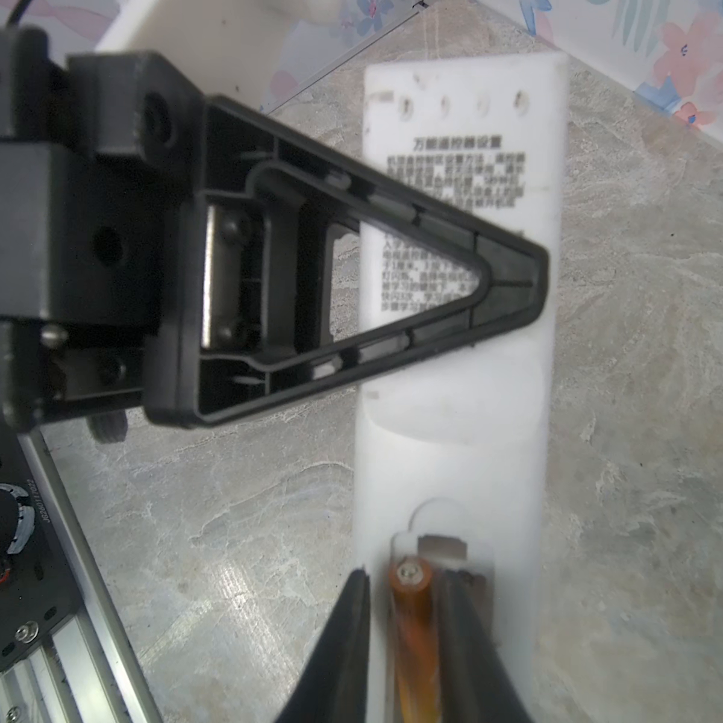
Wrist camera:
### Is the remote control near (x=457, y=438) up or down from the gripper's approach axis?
up

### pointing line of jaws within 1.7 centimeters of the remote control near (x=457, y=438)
no

